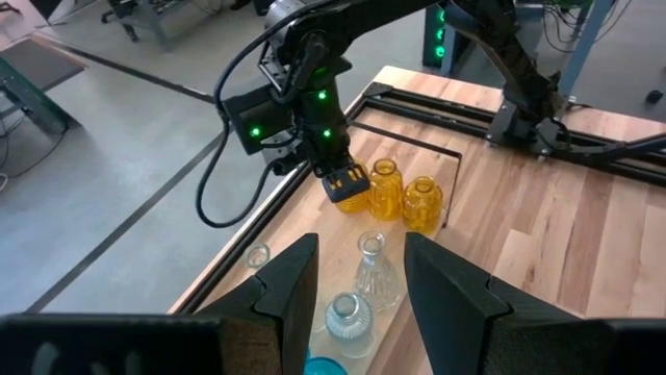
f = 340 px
From the fingertips, the distance to the yellow vase at (385, 176) comes to 415 mm.
